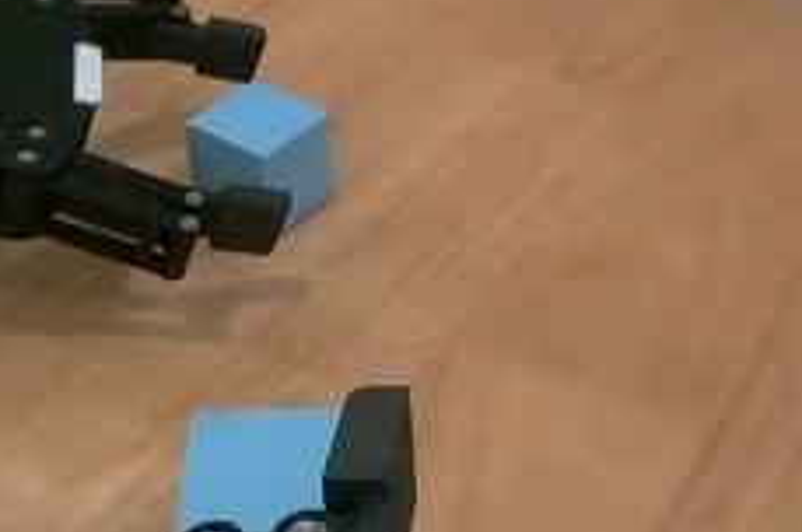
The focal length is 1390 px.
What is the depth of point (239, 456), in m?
0.26
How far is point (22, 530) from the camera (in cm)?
31.0
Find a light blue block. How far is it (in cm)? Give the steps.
Position in the image: (260, 134)
Edge pixels: (195, 118), (334, 176)
Span in the image = sqrt((334 - 195)^2 + (176 - 118)^2) = 151 px
Physical span: about 4.4 cm
Distance = focal length * physical span / span in the image = 1390 * 4.4 / 151 = 40.5 cm
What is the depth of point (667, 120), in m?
0.48
